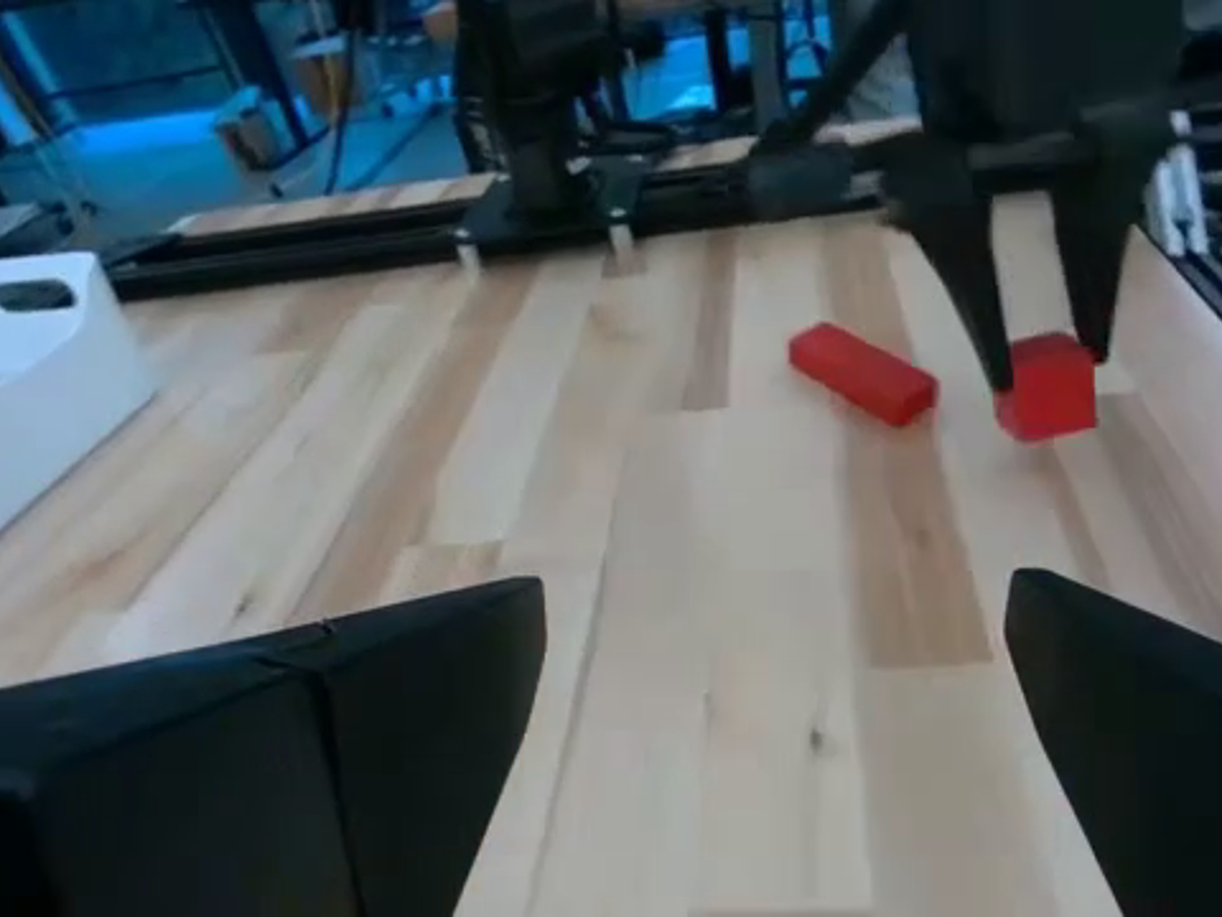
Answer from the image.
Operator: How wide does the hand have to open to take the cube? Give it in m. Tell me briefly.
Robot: 0.029 metres
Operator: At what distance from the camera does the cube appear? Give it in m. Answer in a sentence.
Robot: I'd estimate 0.301 metres.
